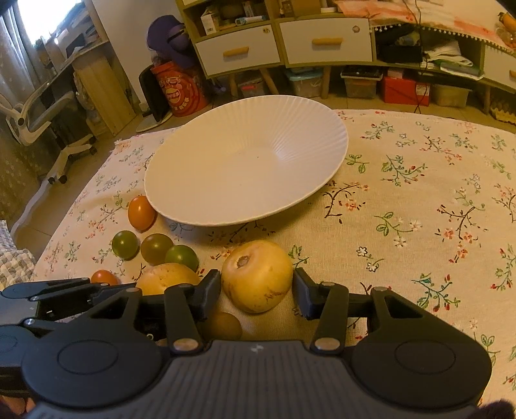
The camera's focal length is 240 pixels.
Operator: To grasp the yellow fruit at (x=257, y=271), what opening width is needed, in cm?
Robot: 4.7cm
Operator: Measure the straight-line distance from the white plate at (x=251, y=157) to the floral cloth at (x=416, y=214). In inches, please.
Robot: 7.2in
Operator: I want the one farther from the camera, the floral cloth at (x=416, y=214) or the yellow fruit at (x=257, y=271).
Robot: the floral cloth
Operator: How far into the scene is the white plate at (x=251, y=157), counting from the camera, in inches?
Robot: 10.5in
